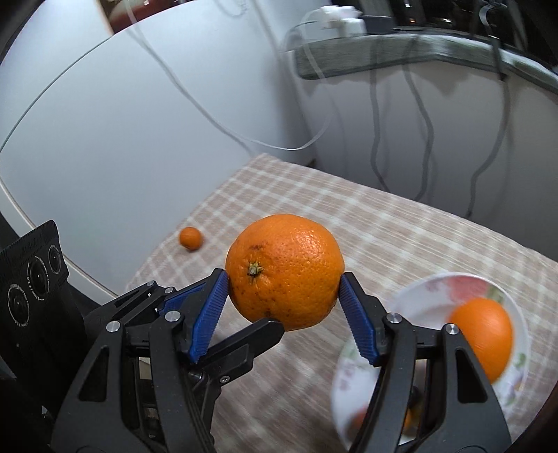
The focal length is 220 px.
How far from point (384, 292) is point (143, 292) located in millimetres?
215

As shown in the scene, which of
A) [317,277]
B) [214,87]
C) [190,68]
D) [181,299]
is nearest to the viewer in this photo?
[317,277]

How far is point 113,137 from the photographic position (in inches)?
10.12

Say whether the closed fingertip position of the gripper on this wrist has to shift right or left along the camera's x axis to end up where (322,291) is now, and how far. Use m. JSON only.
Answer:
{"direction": "right", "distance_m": 0.020}

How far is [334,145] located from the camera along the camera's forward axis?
1.716 feet

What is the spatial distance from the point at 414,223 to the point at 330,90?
341 millimetres

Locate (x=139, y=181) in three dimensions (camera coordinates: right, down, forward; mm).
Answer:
(-256, -69, 321)

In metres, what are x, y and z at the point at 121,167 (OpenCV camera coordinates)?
(-0.277, -0.092, 0.287)

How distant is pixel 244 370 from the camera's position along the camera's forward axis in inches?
2.99

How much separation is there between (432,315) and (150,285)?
23.5 cm

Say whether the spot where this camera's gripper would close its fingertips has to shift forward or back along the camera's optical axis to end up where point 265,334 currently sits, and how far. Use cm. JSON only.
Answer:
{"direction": "back", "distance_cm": 4.0}

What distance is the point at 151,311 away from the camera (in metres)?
0.117

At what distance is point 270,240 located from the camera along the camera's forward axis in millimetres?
112

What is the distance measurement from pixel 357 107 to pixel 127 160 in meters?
0.458

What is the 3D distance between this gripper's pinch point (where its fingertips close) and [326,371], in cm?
11.0

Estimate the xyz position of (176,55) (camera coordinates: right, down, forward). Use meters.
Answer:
(-0.190, -0.298, 0.265)

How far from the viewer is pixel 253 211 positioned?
33.8cm

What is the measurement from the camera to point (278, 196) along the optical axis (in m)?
0.342

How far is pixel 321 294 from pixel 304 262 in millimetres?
19

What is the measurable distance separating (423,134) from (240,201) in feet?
1.209

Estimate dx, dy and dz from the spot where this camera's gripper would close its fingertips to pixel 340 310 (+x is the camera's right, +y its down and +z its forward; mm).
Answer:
(57, 52, 63)

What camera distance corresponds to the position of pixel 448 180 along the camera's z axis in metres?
0.335

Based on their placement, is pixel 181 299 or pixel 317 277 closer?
pixel 317 277

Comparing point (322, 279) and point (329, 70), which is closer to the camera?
point (322, 279)

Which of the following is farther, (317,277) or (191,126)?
(191,126)

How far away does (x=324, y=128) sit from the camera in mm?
501

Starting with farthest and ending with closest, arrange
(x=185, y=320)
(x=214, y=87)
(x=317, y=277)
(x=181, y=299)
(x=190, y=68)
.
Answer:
(x=214, y=87)
(x=190, y=68)
(x=181, y=299)
(x=317, y=277)
(x=185, y=320)
